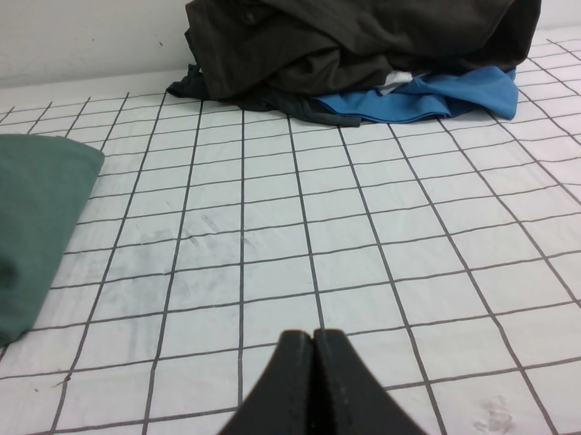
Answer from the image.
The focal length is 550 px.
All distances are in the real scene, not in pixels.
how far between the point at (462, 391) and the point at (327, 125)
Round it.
0.34 metres
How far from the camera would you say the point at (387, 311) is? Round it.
0.32 metres
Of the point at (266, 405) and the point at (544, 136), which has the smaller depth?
The point at (266, 405)
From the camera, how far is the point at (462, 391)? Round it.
0.27 metres
